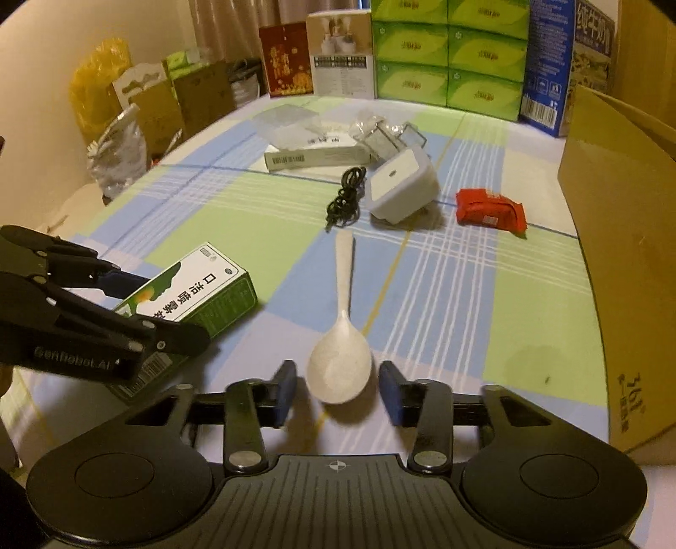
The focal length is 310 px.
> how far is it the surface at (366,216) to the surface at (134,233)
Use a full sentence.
The distance from the surface at (366,216) to the surface at (134,233) is 24.4 cm.
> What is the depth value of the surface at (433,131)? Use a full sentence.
In camera coordinates, the surface at (433,131) has a depth of 38.0 cm.
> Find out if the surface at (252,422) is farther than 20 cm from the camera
Nope.
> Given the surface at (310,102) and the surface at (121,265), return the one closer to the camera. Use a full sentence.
Of the surface at (310,102) and the surface at (121,265), the shallower in depth is the surface at (121,265).
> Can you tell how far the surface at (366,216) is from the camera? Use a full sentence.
In camera coordinates, the surface at (366,216) has a depth of 26.2 cm.
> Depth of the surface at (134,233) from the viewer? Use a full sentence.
The z-distance from the camera to the surface at (134,233) is 28.7 cm.
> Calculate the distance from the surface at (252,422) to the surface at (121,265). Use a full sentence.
Measured in 3D, the distance from the surface at (252,422) to the surface at (121,265) is 26.8 cm.
